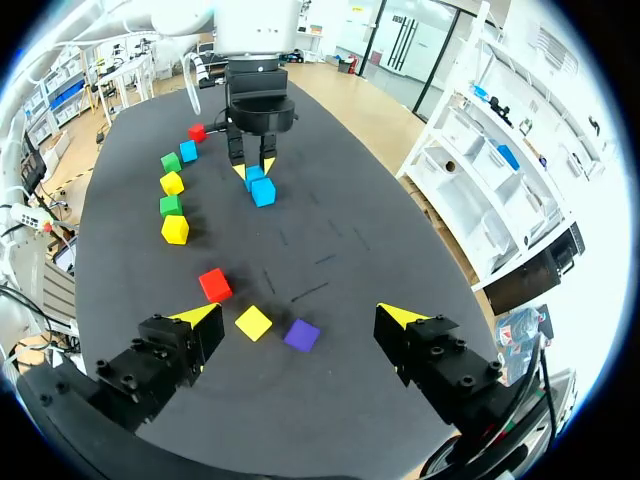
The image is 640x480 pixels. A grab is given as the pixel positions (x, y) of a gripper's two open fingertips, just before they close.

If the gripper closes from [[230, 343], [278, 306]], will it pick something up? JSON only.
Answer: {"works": true}

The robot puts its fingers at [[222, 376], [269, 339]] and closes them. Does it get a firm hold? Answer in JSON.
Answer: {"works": false, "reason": "finger_hits_object"}

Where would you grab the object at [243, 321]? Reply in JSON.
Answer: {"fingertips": [[239, 310], [270, 340]]}

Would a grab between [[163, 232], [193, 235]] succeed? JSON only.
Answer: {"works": true}

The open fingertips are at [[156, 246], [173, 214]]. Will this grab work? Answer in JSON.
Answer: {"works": false, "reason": "slips"}

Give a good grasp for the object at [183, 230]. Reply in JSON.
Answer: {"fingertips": [[165, 247], [191, 222]]}

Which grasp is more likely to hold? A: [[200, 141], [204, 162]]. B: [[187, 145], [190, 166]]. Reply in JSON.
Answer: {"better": "B", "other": "slips"}

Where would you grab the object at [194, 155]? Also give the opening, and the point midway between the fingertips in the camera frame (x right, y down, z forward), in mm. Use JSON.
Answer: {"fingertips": [[177, 151], [202, 159]], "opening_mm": 74, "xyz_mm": [-236, -157, 357]}

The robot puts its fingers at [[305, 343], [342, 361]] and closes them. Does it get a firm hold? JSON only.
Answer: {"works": false, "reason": "finger_hits_object"}

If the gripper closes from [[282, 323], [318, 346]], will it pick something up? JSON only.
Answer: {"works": true}

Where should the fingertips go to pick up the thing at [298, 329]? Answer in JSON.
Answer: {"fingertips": [[280, 325], [317, 347]]}

